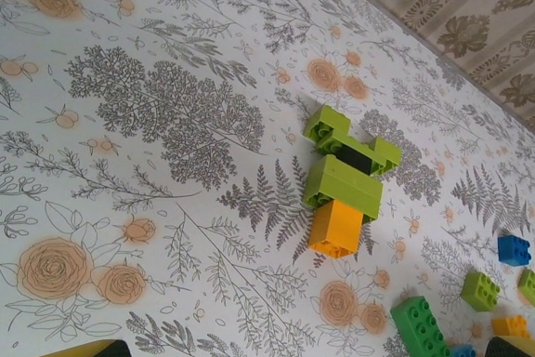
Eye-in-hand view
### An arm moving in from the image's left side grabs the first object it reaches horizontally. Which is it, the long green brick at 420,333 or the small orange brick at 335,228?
the small orange brick

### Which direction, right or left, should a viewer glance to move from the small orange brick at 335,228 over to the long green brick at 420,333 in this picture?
right

